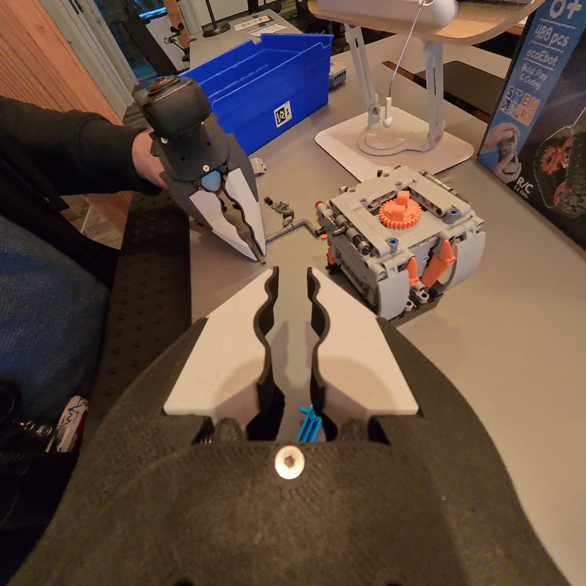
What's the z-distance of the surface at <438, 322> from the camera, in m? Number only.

0.237

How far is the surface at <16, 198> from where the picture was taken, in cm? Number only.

24.9

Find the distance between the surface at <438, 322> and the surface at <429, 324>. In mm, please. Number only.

9

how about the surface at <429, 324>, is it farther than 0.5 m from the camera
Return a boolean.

false

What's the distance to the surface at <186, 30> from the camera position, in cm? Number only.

333.2

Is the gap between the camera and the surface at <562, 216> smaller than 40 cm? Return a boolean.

true

